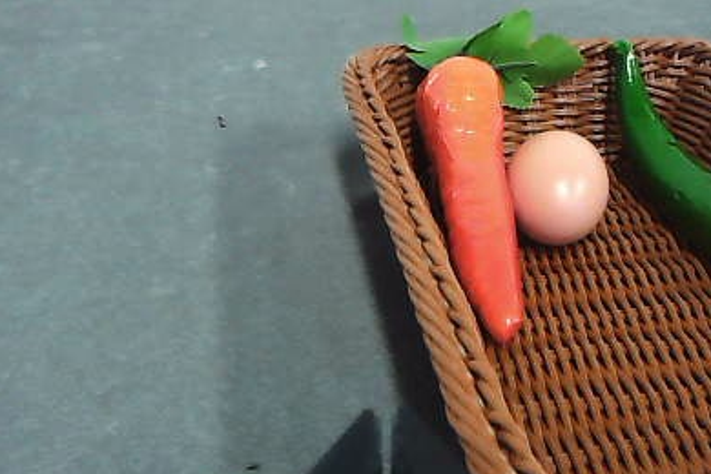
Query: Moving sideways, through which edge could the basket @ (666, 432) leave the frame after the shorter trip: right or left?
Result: right
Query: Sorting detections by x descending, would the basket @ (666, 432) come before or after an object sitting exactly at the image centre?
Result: before
